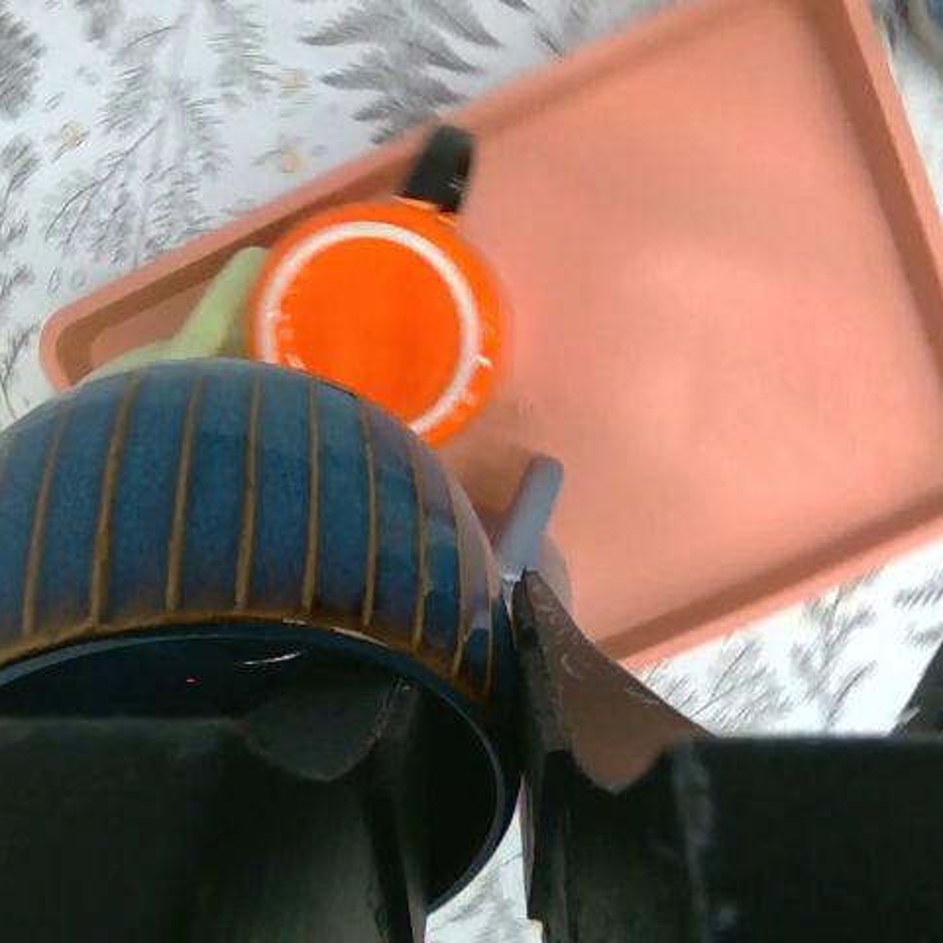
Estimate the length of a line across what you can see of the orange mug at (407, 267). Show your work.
True size ≈ 6.7 cm
Edges: (308, 219), (501, 313)
Size in pixels = √((501 − 308)² + (313 − 219)²) = 215 px
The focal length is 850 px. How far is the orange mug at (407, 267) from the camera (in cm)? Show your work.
Depth = focal length × true size ÷ size in pixels = 850 × 6.7 ÷ 215 = 26.5 cm
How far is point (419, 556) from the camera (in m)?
0.103
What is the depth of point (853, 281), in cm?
33.8
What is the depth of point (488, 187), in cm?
34.1
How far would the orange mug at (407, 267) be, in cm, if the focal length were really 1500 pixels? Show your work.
Depth = focal length × true size ÷ size in pixels = 1500 × 6.7 ÷ 215 = 46.7 cm
